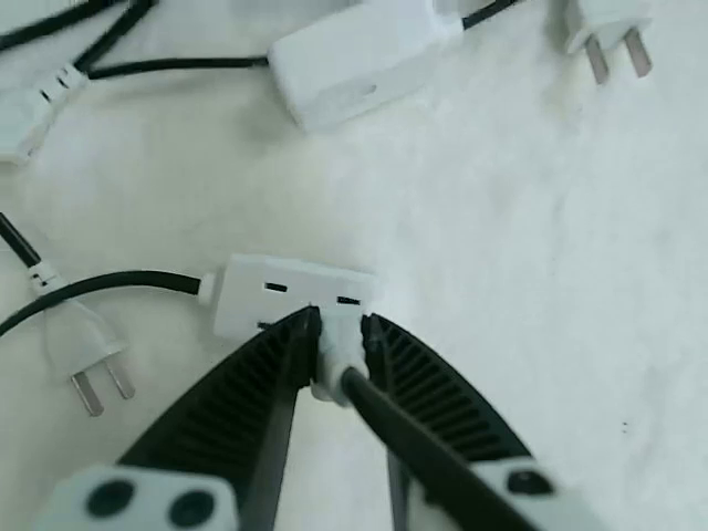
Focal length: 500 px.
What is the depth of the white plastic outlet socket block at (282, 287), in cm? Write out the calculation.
Real span ≈ 4.9 cm
Endpoints: (211, 305), (352, 271)
Apparent span = √((352 − 211)² + (305 − 271)²) = 145 px
Depth = focal length × real span / apparent span = 500 × 4.9 / 145 = 16.9 cm
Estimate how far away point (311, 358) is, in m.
0.126
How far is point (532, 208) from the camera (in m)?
0.163
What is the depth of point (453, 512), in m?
0.072
